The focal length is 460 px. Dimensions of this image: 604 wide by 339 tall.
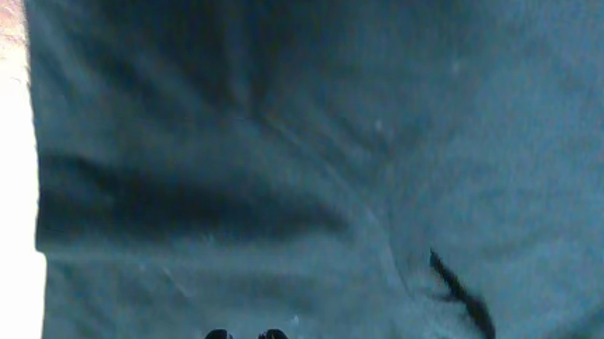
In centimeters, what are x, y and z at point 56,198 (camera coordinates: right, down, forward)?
(-7.2, 0.8, 12.6)

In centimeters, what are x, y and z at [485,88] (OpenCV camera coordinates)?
(5.7, -2.5, 15.2)

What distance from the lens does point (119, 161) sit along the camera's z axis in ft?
0.420

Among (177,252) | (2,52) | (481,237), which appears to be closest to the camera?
(2,52)

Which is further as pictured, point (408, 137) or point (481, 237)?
point (481, 237)

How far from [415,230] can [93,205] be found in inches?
4.21

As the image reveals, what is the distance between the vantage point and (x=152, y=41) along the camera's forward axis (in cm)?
12.0

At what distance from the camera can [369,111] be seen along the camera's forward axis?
143 millimetres

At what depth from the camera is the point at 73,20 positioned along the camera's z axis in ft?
0.367

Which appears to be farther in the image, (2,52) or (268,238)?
(268,238)

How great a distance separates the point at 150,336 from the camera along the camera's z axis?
0.147 meters

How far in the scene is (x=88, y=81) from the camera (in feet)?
0.388

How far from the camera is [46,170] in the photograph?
124 millimetres

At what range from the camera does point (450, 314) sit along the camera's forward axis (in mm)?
178

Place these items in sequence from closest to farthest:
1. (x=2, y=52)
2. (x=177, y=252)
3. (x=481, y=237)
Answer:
1. (x=2, y=52)
2. (x=177, y=252)
3. (x=481, y=237)

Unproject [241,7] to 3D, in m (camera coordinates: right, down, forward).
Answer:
(-0.017, -0.043, 0.123)

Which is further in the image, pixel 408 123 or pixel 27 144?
pixel 408 123

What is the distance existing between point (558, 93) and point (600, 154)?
3.3cm

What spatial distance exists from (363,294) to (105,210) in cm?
9.4

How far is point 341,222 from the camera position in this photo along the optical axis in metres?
0.153

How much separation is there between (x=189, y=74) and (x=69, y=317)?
8.8 cm

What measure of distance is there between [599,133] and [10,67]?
0.621ft
